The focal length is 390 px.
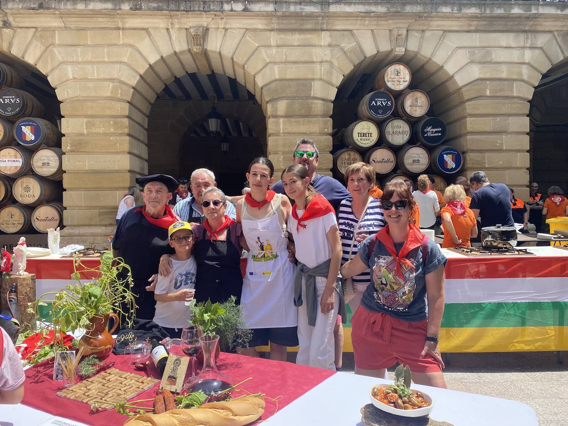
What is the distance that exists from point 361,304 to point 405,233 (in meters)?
0.59

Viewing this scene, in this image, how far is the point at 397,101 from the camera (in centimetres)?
836

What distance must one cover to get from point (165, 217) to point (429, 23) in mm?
7692

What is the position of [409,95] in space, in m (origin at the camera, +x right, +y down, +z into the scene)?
(2.68, -2.52, 8.27)

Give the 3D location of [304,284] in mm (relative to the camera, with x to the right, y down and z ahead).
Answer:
(155, 539, 2920)

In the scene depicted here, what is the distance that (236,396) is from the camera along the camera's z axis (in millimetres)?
1647

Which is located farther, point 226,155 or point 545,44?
point 226,155

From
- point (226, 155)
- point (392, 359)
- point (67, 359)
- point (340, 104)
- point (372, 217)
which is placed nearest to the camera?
point (67, 359)

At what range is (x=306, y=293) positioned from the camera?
2.89 metres

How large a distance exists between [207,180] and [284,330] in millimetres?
1520

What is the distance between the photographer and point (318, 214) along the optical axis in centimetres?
283

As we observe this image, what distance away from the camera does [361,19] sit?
314 inches

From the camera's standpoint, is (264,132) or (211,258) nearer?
(211,258)

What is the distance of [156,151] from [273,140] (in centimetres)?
618

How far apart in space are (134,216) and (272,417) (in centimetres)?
192

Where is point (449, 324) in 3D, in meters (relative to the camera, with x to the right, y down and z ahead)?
(1.75, 1.17, 4.06)

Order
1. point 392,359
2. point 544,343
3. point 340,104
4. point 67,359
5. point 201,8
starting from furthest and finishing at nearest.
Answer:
1. point 340,104
2. point 201,8
3. point 544,343
4. point 392,359
5. point 67,359

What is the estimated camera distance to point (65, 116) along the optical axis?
791cm

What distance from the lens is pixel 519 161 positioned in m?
8.33

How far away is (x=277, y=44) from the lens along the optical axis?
7.99 meters

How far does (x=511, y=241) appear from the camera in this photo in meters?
4.32

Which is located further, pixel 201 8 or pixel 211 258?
pixel 201 8

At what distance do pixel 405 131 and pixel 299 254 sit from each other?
624 centimetres
